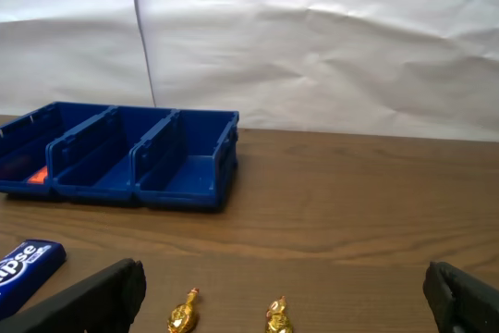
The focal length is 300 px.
Counting only the direction the gripper points, the blue packet near (x=27, y=263) is ahead of the jaw tips by 11.9 centimetres.
The arm's lateral step to align the jaws with the blue packet near (x=27, y=263) is 23.5 centimetres to the left.
